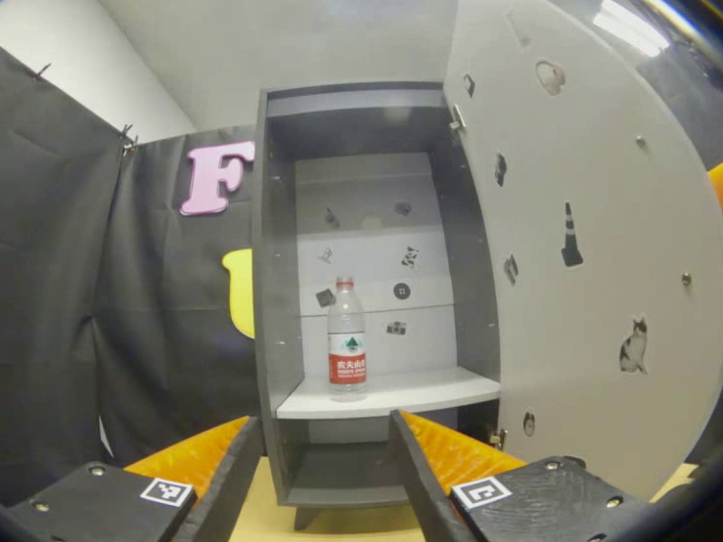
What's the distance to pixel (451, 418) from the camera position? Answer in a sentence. The image puts pixel (451, 418) at a depth of 67.6 centimeters.
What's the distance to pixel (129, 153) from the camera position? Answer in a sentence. The image puts pixel (129, 153) at a depth of 105.6 centimeters.
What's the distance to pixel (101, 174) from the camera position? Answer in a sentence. The image puts pixel (101, 174) at a depth of 89.9 centimeters.
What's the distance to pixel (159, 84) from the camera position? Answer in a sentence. The image puts pixel (159, 84) at a depth of 178.0 centimeters.
